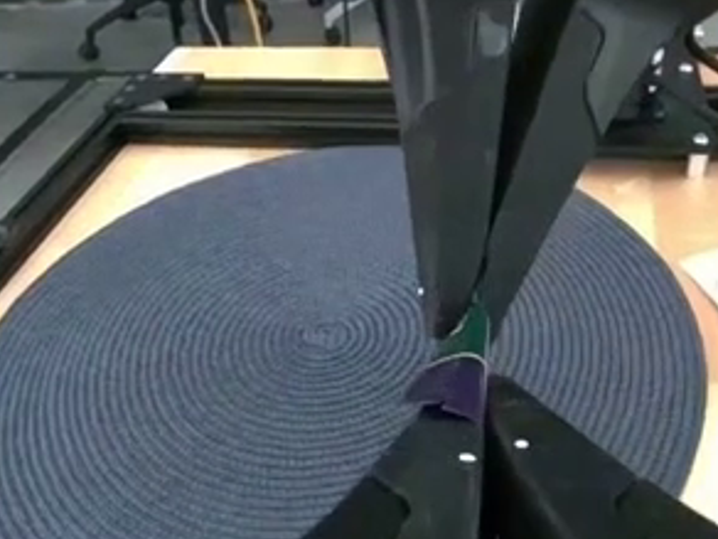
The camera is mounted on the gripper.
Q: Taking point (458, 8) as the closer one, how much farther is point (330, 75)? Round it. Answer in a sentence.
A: Relative to the camera, point (330, 75) is deeper than point (458, 8) by 22 inches.
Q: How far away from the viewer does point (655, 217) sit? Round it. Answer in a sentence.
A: Point (655, 217) lies at roughly 19 inches from the camera.
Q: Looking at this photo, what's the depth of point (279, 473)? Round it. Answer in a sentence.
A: Point (279, 473) appears at a camera distance of 14 inches.
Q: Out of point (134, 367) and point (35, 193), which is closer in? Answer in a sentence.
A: Between point (35, 193) and point (134, 367), the nearer to the camera turns out to be point (134, 367).
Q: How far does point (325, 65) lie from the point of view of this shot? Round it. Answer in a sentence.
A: Along the camera's viewing axis, point (325, 65) is 27 inches out.
